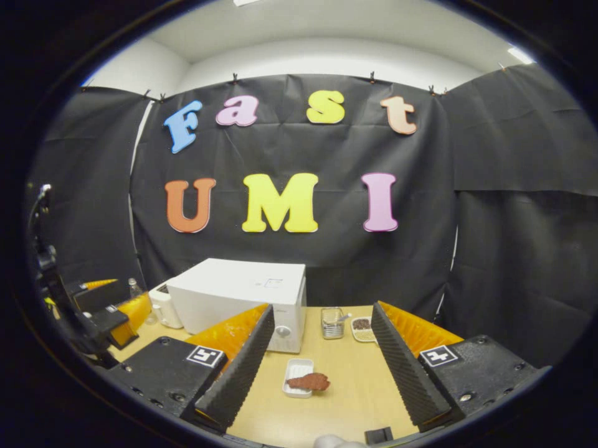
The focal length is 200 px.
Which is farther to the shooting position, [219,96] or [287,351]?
[219,96]

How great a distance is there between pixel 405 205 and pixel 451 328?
2.697 ft

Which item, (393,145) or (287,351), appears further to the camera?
(393,145)

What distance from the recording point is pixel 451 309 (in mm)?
740

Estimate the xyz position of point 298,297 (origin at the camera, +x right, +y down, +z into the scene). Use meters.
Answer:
(-0.006, 0.228, 0.513)

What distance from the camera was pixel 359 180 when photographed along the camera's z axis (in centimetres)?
88.9

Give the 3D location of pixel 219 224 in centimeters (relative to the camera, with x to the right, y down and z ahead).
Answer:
(-39.3, 0.0, 93.3)

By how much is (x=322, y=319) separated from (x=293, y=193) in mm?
635

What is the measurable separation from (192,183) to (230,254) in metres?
0.46

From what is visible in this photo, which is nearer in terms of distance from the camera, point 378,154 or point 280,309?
point 280,309

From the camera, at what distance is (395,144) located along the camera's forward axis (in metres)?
0.85

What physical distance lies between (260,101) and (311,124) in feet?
1.10

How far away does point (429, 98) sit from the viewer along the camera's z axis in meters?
0.78

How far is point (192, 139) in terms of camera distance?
0.87m

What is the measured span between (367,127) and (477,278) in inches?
39.19

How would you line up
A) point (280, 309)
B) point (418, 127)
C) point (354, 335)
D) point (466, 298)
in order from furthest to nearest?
point (418, 127), point (466, 298), point (354, 335), point (280, 309)

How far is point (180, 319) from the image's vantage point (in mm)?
520

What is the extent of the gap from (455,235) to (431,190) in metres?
0.31

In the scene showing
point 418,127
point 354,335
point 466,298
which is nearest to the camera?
point 354,335

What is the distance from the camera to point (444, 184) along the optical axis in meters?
0.81

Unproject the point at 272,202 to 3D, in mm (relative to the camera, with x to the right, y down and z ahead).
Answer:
(-127, -116, 942)

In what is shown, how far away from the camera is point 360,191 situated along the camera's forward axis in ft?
2.91

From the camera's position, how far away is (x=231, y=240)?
3.094 ft
